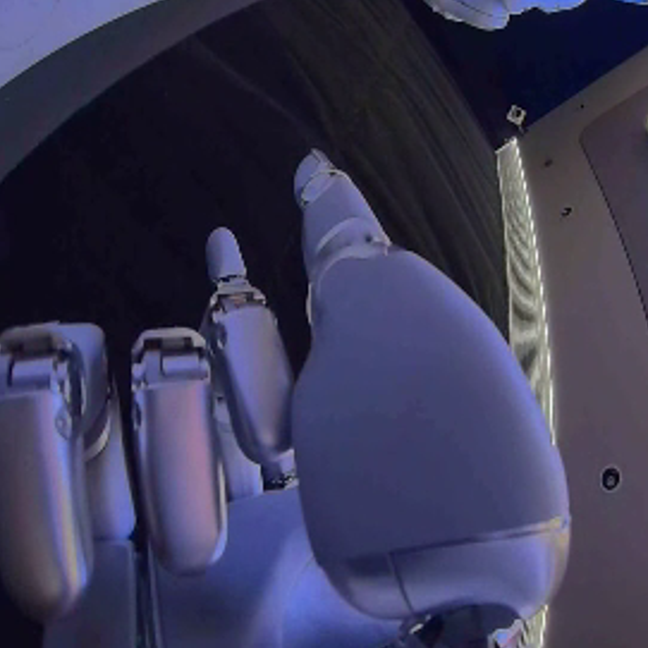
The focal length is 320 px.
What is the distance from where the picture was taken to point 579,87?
2.17m

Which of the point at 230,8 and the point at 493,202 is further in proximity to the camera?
the point at 493,202

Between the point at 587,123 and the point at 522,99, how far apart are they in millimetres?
683

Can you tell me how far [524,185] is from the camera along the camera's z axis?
2.42 meters

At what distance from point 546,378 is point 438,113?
1492 millimetres

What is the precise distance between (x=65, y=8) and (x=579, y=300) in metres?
2.34

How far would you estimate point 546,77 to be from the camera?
88.67 inches

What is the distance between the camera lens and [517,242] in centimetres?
224.6

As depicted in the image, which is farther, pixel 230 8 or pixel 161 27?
pixel 230 8

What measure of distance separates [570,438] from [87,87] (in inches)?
81.44

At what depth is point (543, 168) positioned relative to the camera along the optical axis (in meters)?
2.29

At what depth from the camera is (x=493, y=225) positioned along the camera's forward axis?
2215 mm

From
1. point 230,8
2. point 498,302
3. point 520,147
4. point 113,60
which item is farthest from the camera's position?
point 520,147

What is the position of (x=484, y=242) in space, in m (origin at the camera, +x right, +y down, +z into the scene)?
(1.061, -0.417, 1.948)

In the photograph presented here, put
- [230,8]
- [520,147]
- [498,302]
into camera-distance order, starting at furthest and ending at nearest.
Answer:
[520,147] → [498,302] → [230,8]

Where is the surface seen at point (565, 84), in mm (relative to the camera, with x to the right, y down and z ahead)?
(2328, -1766, 2214)

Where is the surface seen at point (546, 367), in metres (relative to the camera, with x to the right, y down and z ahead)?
(1.351, 0.227, 1.692)

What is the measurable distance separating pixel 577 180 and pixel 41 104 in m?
2.92

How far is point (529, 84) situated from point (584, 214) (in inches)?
51.95

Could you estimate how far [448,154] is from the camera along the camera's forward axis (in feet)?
5.83

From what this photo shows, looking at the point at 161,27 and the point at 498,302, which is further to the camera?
the point at 498,302

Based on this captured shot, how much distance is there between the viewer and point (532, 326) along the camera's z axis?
187.6cm

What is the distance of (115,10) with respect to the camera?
0.604 ft
